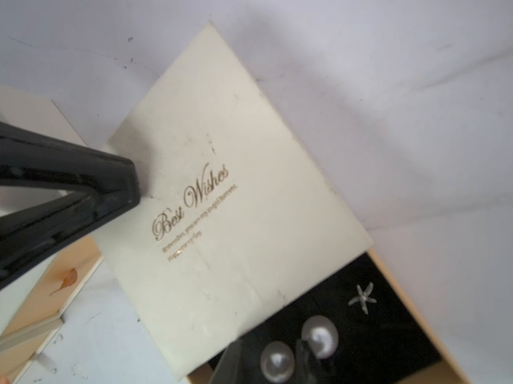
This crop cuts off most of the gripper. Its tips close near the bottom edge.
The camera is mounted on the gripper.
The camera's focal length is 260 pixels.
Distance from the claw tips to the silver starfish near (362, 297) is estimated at 4.0 cm.
